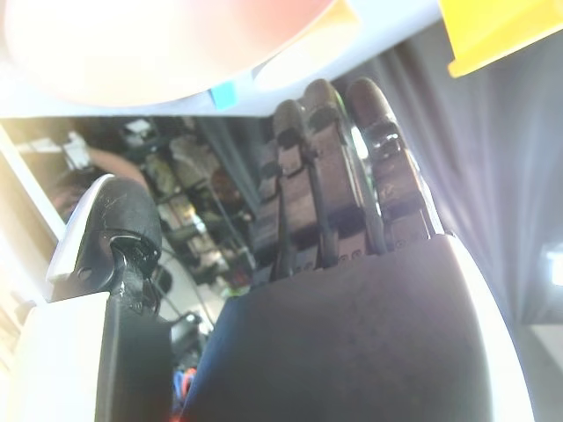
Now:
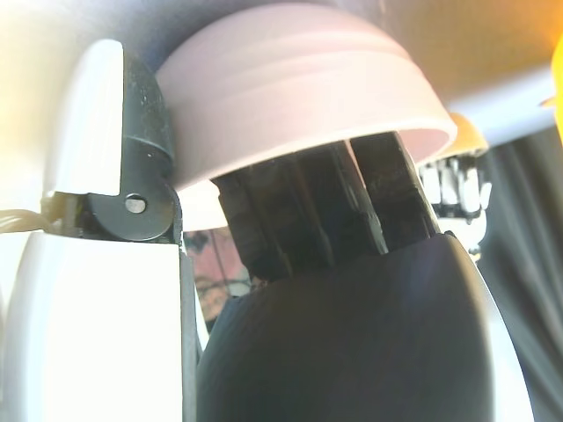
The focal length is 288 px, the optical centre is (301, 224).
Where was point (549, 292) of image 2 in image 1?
[437, 186]
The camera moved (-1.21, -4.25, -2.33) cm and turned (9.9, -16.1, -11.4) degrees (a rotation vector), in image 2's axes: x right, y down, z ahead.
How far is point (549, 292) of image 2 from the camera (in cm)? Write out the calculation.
In image 1: (437, 186)
Lens distortion: small
Corrected for the turn = (437, 186) rotated by (-9.9, 16.1, 11.4) degrees = (555, 276)
Shift in y = 276 - 292 = -16 px
Pixels from centre = 276 - 224 = 52 px
Depth = (focal length · move down - pixels from centre · move ahead) / shift = (288 · (-4.25) - 52 · (-2.33)) / (-16) = (-1224 - (-121.16)) / (-16) = -1102.84 / (-16) = 68.9 cm
